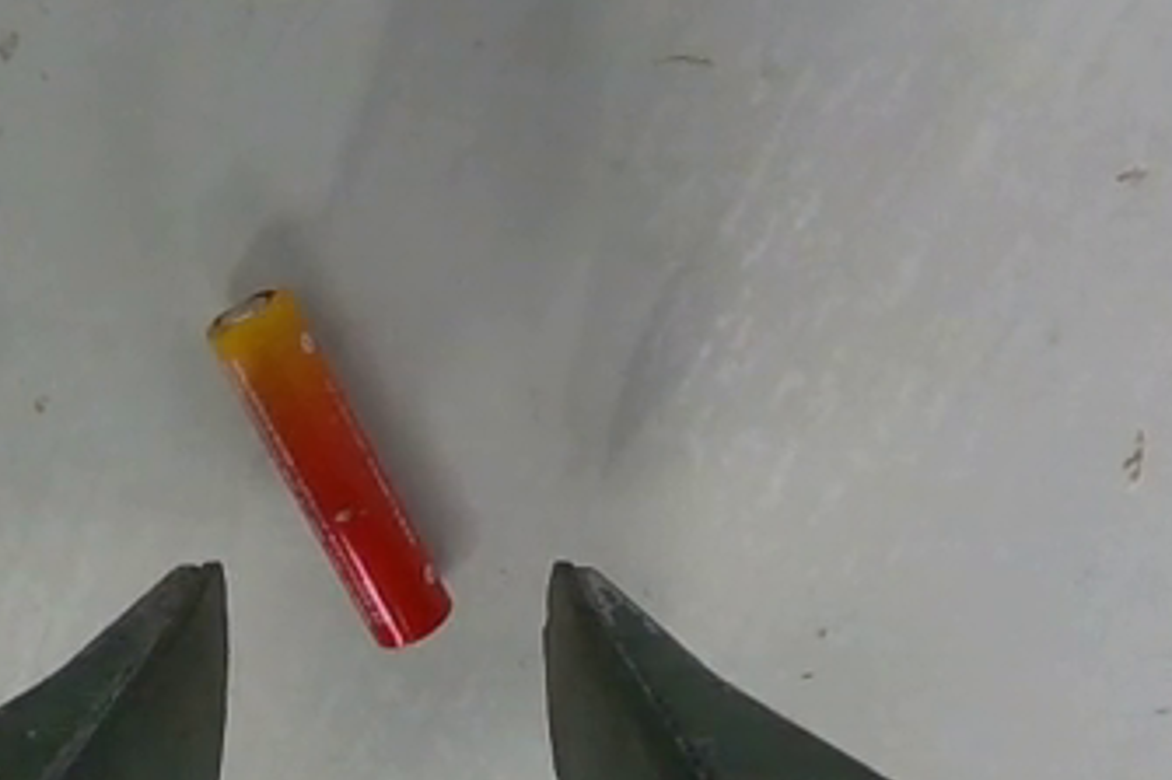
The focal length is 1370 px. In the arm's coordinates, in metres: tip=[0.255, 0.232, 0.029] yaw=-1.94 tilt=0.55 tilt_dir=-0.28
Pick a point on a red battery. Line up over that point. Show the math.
Red battery: pixel (327, 466)
Spot straight below the gripper: (385, 573)
Gap right in the image ≈ -0.006 m
Gap up in the image ≈ 0.013 m
Image right, in the arm's axes = (cos(yaw), sin(yaw)) = (cos(-1.94), sin(-1.94)) = (-0.361, -0.933)
Image up, in the arm's axes = (-sin(yaw), cos(yaw)) = (0.933, -0.361)
Move = gap right · image right + gap up · image up = -0.006 · (-0.361, -0.933) + 0.013 · (0.933, -0.361) = (0.014, 0.001) m
Target = tip + move = (0.255, 0.232) + (0.014, 0.001) = (0.269, 0.233) m
Length of the move = √(0.014² + 0.001²) = 0.014 m
Lined up before moving (within 0.02 m)? 0.014 < 0.02, so yes
